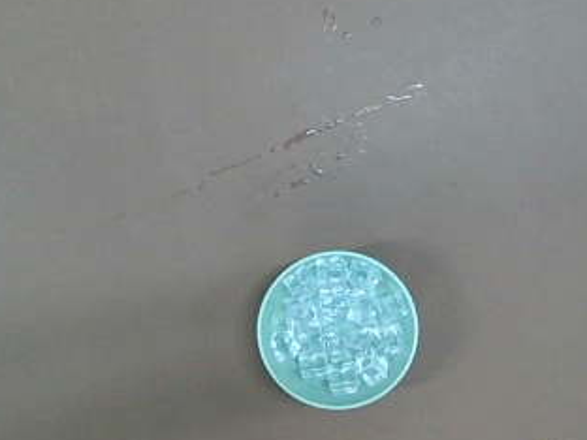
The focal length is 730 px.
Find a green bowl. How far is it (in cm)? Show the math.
Location: (315, 393)
Endpoints: (256, 330), (418, 330)
Size in pixels = 418 - 256 = 162 px
True size ≈ 13.6 cm
Depth = focal length × true size / size in pixels = 730 × 13.6 / 162 = 61.3 cm
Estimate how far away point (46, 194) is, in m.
0.646
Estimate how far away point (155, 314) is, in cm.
65.6
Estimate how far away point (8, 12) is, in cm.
63.5
